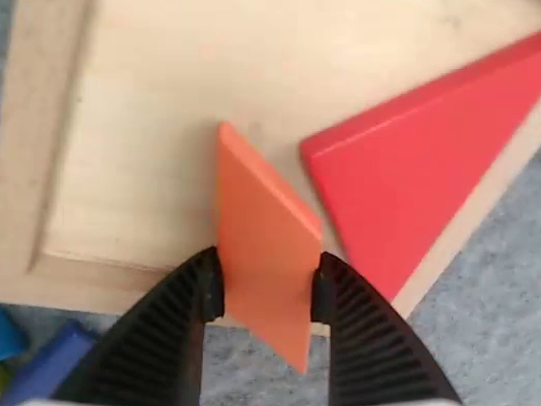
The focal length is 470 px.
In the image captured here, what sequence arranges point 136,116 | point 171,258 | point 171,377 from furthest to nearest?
1. point 171,258
2. point 136,116
3. point 171,377

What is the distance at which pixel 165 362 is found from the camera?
0.291 feet

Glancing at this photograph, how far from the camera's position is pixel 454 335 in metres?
0.21

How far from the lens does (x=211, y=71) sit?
10.5 centimetres

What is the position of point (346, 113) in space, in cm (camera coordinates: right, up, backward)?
(2.0, 2.3, -12.1)

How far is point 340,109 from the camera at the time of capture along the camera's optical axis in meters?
0.12

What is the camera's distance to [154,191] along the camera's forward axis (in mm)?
121

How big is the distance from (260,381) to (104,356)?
0.13 m

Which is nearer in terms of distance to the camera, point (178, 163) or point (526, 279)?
point (178, 163)

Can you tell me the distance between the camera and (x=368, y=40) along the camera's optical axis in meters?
0.11

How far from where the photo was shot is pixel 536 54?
0.12 m

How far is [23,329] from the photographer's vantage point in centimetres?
13.9

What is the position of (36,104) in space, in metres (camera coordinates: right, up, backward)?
(-0.048, 0.020, -0.097)

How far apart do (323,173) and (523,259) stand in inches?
4.81

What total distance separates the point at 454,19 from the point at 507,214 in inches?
3.53

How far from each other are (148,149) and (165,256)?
0.04m

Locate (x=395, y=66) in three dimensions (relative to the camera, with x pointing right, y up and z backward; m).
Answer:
(0.031, 0.034, -0.116)

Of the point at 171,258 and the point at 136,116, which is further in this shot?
the point at 171,258

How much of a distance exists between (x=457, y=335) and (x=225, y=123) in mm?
163

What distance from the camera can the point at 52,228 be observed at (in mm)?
120

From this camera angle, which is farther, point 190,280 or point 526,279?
point 526,279

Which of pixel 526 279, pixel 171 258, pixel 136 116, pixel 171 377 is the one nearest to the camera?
pixel 171 377
